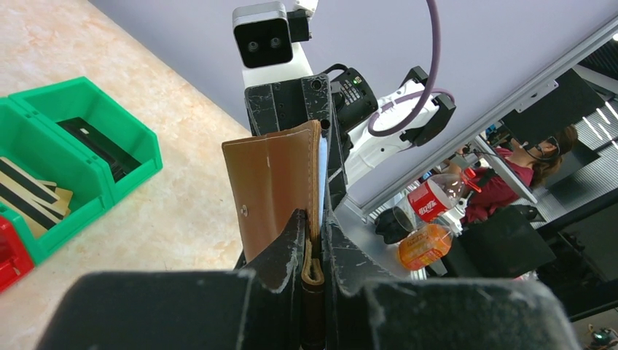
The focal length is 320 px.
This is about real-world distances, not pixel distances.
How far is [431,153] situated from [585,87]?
1.428 ft

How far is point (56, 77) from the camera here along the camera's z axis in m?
0.555

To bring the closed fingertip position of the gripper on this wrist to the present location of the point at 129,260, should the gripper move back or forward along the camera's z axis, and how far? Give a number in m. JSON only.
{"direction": "forward", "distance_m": 0.303}

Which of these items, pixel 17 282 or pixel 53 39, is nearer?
pixel 17 282

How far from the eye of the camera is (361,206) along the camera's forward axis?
1029 mm

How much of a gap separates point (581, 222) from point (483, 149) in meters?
4.306

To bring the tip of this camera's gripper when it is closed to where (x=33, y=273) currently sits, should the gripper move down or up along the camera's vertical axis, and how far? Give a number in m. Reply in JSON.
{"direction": "down", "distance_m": 0.096}

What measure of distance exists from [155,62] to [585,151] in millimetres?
5378

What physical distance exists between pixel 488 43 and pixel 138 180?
0.808 metres

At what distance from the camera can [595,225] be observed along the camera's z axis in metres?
3.983

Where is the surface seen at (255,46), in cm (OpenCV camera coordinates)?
(-4.7, -10.2, 24.9)

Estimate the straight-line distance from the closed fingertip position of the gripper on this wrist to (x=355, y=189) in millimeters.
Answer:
865

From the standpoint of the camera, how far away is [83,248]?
421mm

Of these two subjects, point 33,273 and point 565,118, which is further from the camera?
point 565,118

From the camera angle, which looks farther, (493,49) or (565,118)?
(565,118)

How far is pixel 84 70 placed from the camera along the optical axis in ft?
1.998

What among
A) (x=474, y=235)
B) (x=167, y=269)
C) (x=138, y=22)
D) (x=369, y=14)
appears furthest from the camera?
(x=474, y=235)

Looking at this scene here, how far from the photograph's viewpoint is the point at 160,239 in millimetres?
505

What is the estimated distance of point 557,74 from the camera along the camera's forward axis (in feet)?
2.449

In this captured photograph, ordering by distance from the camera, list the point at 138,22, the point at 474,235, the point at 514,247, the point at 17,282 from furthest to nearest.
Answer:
the point at 474,235 → the point at 514,247 → the point at 138,22 → the point at 17,282

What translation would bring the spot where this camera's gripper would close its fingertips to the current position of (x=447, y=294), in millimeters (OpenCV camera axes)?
(14, -7, -116)

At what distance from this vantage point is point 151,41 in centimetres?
82.2

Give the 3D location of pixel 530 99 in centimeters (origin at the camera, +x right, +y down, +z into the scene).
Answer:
(61.0, -21.3, 88.0)

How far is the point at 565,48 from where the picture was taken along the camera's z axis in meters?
0.734

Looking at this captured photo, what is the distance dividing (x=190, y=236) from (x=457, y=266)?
7.518 ft

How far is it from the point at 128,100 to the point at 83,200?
0.279 meters

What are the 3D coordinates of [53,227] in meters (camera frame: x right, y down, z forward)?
(-0.312, 0.063, 0.372)
